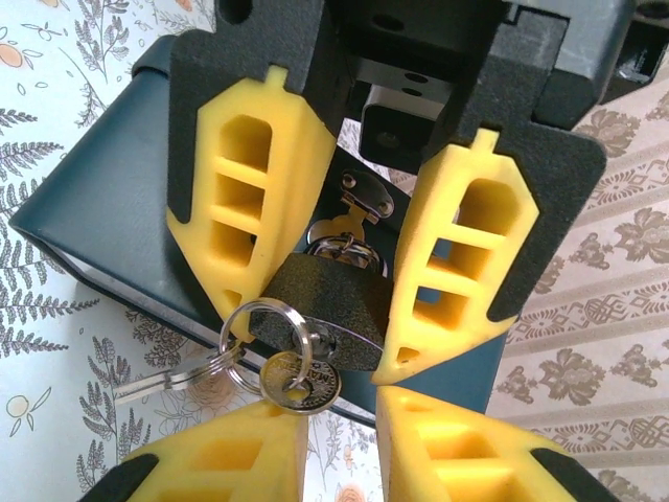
Input: Give me the range from the camera to the point at <123, 86>. Answer in centimetres. No need to be exact.
Output: 27 cm
Input: the point at <346, 18> vs the point at <622, 100>, which is further away
Output: the point at <622, 100>
Input: From the camera, how far is the point at <31, 402>? Answer in centimetres. No need to be exact.
Output: 18 cm
Input: Distance of the point at <637, 284> from the lens? Answer in centimetres. No need to be exact.
Output: 48 cm
Input: Check whether the distance from the camera to the point at <267, 38> exceeds 9 cm. Reply YES or NO.
Output: NO
Input: Is the point at <324, 92> out past 20 cm from the camera? Reply YES or NO.
Output: NO
Input: how far the point at <267, 38> from the point at <31, 402>
Answer in centimetres. No need to be exact.
Output: 19 cm
